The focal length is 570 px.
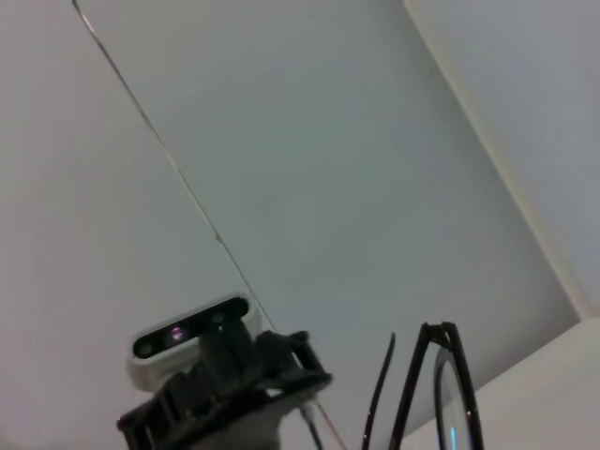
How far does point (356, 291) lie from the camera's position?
72.3cm

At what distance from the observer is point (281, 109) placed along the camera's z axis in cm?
69.2

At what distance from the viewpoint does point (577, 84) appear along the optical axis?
1.841 ft

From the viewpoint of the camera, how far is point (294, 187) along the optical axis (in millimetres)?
700

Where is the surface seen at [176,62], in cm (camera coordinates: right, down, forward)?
(-15.2, -19.2, 66.7)

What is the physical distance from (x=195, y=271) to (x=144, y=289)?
62mm

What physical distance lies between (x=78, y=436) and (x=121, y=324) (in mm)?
140

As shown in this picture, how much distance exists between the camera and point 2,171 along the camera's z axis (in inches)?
25.47

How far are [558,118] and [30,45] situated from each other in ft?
1.916

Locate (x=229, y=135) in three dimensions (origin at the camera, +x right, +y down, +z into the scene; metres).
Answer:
(-0.093, -0.109, 0.683)

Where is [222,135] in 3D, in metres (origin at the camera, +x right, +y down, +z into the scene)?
(-0.101, -0.109, 0.681)

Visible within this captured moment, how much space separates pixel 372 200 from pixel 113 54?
1.152 feet

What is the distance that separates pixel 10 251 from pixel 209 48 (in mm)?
327

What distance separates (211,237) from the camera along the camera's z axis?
68.8cm

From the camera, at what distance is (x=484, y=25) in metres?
0.623

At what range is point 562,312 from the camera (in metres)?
0.772

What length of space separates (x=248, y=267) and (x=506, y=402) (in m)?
0.360

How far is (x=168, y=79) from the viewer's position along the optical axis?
667 millimetres
